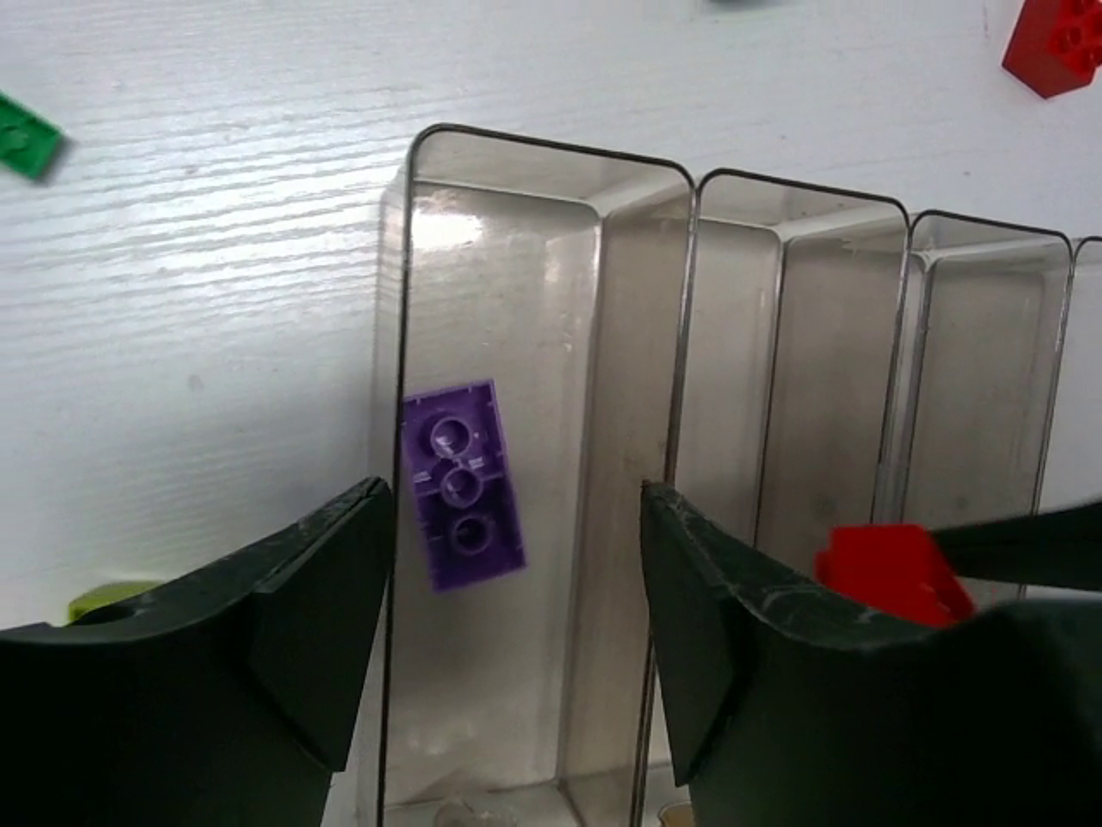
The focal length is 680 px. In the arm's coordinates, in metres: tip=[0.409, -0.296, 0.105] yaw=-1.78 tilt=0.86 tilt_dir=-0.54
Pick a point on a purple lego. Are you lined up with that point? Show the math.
Purple lego: pixel (453, 440)
Going straight down, the gripper lands at: (448, 457)
Error right in the image ≈ 0.002 m
Error up in the image ≈ 0.006 m
Image right, in the arm's axes = (cos(yaw), sin(yaw)) = (cos(-1.78), sin(-1.78)) = (-0.208, -0.978)
Image up, in the arm's axes = (-sin(yaw), cos(yaw)) = (0.978, -0.208)
Move = error right × image right + error up × image up = 0.002 × (-0.208, -0.978) + 0.006 × (0.978, -0.208) = (0.005, -0.003) m
Goal = tip + move = (0.409, -0.296) + (0.005, -0.003) = (0.414, -0.299) m
Distance to move = √(0.005² + (-0.003)²) = 0.006 m
Lined up (within 0.02 m)? 0.006 < 0.02, so yes
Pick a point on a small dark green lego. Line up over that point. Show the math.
Small dark green lego: pixel (28, 138)
Going straight down, the gripper lands at: (448, 457)
Error right in the image ≈ -0.110 m
Error up in the image ≈ 0.088 m
Image right, in the arm's axes = (cos(yaw), sin(yaw)) = (cos(-1.78), sin(-1.78)) = (-0.208, -0.978)
Image up, in the arm's axes = (-sin(yaw), cos(yaw)) = (0.978, -0.208)
Move = error right × image right + error up × image up = -0.110 × (-0.208, -0.978) + 0.088 × (0.978, -0.208) = (0.109, 0.089) m
Goal = tip + move = (0.409, -0.296) + (0.109, 0.089) = (0.518, -0.207) m
Distance to move = √(0.109² + 0.089²) = 0.141 m
Lined up already (within 0.02 m)? 0.141 ≥ 0.02, so no
